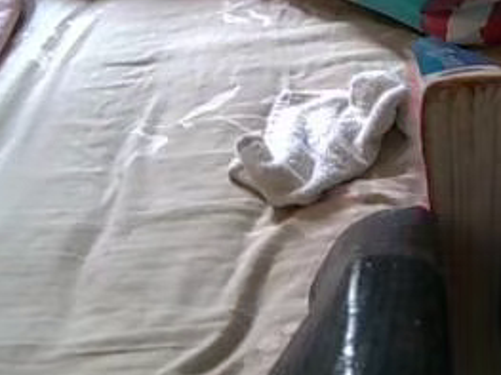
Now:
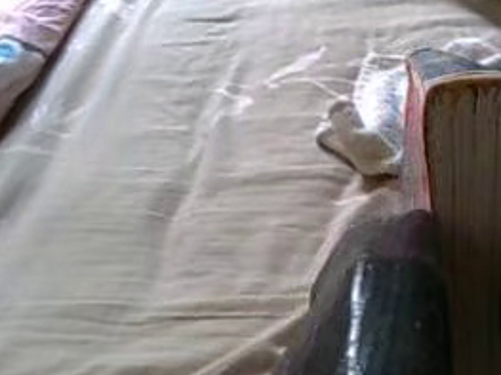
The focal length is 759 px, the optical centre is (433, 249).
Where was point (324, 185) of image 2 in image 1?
[236, 218]
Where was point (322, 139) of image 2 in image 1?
[234, 175]
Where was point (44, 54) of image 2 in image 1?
out of view
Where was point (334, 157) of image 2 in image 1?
[245, 190]
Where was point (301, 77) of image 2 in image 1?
[215, 115]
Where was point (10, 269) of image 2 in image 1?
out of view
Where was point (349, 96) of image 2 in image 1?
[261, 131]
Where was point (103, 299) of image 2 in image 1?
[13, 340]
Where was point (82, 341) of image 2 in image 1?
out of view
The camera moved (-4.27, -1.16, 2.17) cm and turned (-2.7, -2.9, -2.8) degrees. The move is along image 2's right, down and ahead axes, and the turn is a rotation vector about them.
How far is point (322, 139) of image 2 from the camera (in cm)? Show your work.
Match in image 1: (234, 175)
Lens distortion: small
Without the rotation = (234, 175) rotated by (2.7, 2.9, 2.8) degrees = (278, 131)
Disparity in x = 278 - 322 = -44 px
Pixels from centre = 278 - 433 = -155 px
Depth = (focal length * move right - pixels from centre * move ahead) / disparity = (759 * (-4.27) - (-155) * 2.17) / (-44) = (-3240.93 - (-336.35)) / (-44) = -2904.58 / (-44) = 66.0 cm
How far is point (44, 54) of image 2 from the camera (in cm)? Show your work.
Match in image 1: out of view, so can't triangulate
Depth ~ 79.6 cm
